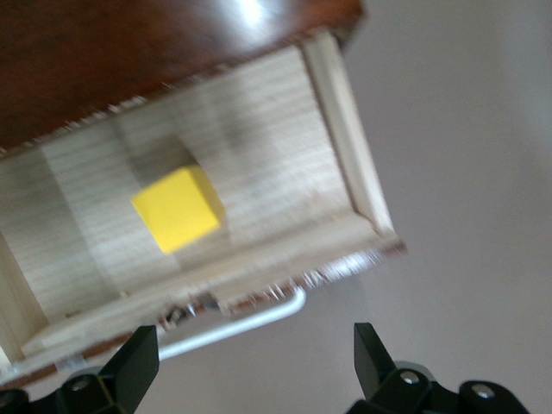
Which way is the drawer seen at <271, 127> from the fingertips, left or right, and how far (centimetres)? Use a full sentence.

The left/right displacement of the drawer relative to the tool tip is 0.6 centimetres right.

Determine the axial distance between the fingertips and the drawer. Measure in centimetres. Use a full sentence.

Counting only the direction the gripper points, the drawer is ahead of the jaw tips by 13.6 centimetres.

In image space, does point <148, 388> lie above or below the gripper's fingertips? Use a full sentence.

Point <148, 388> appears below the gripper's fingertips in the shot.

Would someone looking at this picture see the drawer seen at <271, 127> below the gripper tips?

No.

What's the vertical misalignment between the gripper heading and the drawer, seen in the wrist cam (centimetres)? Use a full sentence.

Viewed through the wrist-mounted camera, the drawer is displaced vertically from the gripper's boresight by 11.4 centimetres up.

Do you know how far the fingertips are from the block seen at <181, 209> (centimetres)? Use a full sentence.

The block seen at <181, 209> is located 11.7 centimetres from the end effector's fingertips.

